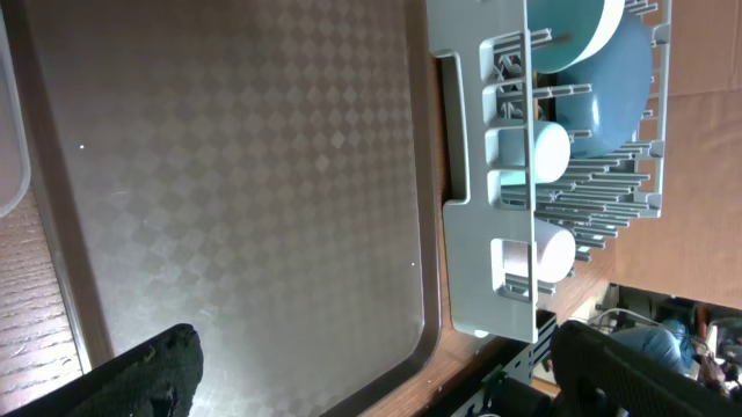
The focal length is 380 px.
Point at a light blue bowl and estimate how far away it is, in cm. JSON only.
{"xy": [604, 110], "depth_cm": 45.4}
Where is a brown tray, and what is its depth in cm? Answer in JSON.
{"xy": [233, 155], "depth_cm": 25.6}
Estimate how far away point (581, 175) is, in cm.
57.4
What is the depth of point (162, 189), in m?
0.229
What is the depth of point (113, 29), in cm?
20.5
